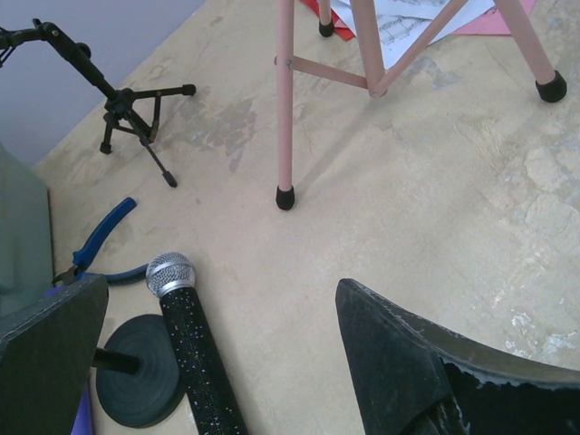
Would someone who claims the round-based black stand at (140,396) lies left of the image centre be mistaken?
no
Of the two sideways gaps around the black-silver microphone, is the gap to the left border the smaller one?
yes
